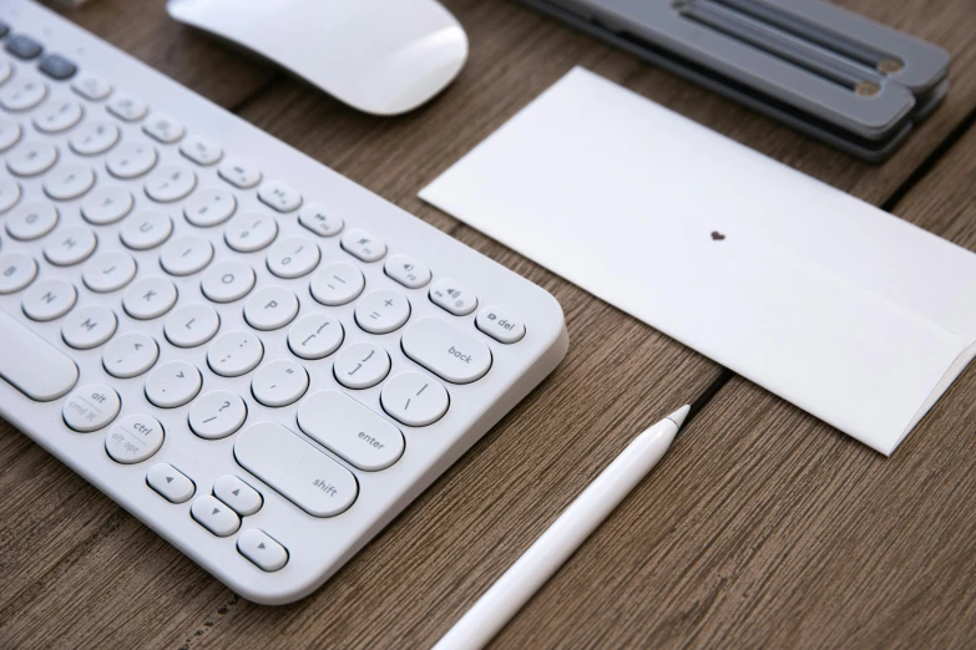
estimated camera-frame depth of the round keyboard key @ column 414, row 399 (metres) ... 0.307
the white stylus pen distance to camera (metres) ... 0.294
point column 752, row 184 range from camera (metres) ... 0.359
